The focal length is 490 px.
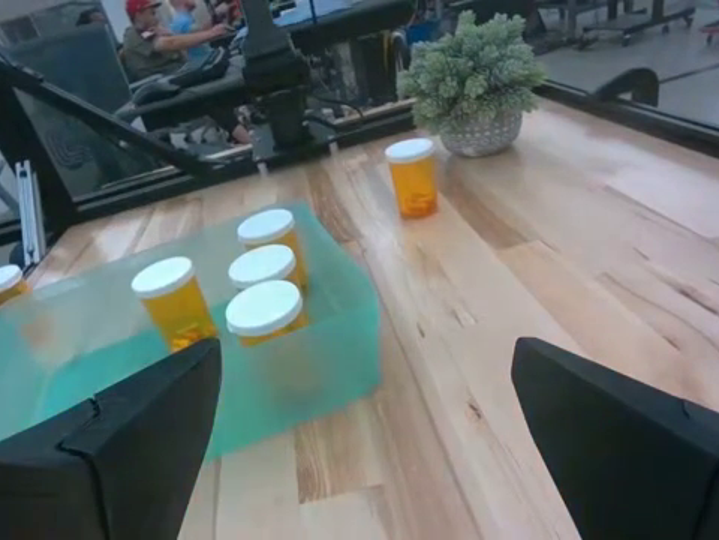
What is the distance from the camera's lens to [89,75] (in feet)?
5.420

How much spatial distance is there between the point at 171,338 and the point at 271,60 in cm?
43.4

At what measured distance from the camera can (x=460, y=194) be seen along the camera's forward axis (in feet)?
1.651

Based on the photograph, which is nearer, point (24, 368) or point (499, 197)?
point (24, 368)

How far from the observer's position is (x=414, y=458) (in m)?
0.251

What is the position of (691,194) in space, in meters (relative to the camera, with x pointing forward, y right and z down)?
(0.415, 0.269, -0.062)

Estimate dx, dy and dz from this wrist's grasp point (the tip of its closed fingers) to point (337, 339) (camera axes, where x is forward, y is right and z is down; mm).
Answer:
(150, -14, 18)

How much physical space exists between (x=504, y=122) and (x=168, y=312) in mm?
399

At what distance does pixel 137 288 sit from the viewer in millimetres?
323

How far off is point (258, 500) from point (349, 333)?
0.322ft

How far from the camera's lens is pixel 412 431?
0.265 m

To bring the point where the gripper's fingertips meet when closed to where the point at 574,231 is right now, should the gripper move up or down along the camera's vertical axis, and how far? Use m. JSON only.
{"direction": "up", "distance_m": 0.050}

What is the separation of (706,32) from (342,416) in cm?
487.0

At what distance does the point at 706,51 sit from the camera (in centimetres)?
363.7

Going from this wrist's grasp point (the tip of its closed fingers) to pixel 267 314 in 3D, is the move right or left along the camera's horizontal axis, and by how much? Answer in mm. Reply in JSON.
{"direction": "left", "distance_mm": 53}

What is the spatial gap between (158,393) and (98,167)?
0.790 m

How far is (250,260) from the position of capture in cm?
32.1

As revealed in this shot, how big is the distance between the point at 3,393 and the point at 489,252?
0.368 meters

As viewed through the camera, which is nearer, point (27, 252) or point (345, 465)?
point (345, 465)

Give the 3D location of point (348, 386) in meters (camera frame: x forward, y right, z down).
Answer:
(0.286, -0.007, 0.068)

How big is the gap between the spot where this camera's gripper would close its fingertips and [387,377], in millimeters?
200

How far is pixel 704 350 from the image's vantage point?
0.903ft

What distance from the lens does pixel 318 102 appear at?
70.4 centimetres

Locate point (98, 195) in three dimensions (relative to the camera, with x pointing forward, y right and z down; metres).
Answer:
(0.715, -0.401, -0.114)

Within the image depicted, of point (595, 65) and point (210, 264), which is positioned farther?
point (595, 65)

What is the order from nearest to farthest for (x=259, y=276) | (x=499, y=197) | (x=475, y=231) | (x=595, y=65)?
(x=259, y=276)
(x=475, y=231)
(x=499, y=197)
(x=595, y=65)

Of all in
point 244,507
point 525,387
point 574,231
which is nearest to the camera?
point 525,387
